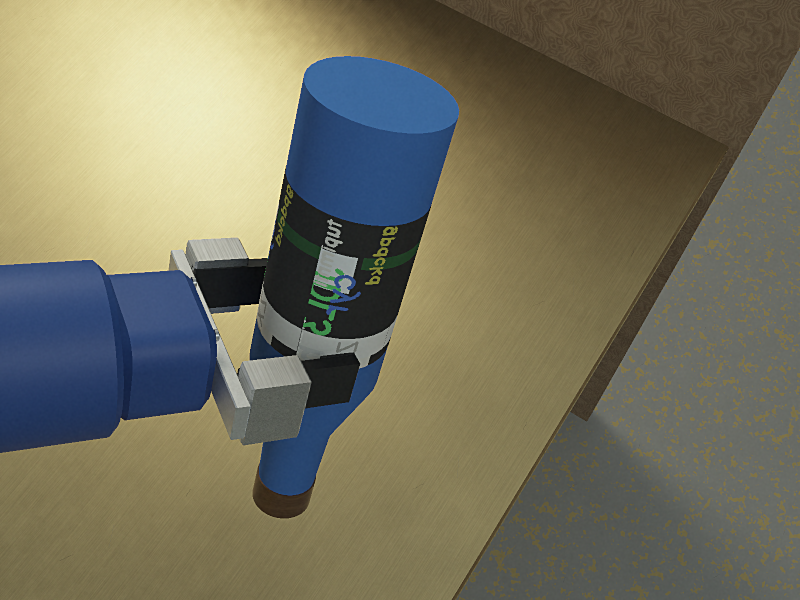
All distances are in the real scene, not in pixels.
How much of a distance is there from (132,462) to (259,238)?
0.206 m

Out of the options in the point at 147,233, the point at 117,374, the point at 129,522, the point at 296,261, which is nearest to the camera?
the point at 117,374

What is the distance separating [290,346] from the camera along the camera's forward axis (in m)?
0.402

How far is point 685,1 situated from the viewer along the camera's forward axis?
743mm

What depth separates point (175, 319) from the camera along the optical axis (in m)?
0.375

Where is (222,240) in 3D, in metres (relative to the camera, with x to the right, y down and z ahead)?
(-0.080, -0.027, 0.435)

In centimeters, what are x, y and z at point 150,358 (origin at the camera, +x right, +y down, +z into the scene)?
(-9.4, 2.2, 36.4)

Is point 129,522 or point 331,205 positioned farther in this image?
point 129,522

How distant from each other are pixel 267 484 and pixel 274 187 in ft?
1.267

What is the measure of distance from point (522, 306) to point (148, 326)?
0.441 m

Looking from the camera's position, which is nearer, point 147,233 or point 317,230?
point 317,230

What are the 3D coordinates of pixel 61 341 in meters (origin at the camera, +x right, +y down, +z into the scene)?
(-0.121, 0.015, 0.344)

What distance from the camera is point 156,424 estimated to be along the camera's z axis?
716 mm

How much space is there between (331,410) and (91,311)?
117mm

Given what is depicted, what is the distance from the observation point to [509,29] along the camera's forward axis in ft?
2.892

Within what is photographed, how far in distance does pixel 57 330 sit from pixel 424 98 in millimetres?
160

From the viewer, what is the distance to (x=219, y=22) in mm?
892

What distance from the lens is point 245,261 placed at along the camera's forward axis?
429 mm

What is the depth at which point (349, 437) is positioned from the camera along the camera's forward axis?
714 mm

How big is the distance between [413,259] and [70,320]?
13.5cm

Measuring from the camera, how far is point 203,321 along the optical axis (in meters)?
0.378

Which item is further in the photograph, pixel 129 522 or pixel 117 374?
pixel 129 522

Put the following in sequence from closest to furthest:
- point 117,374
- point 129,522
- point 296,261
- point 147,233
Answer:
point 117,374
point 296,261
point 129,522
point 147,233
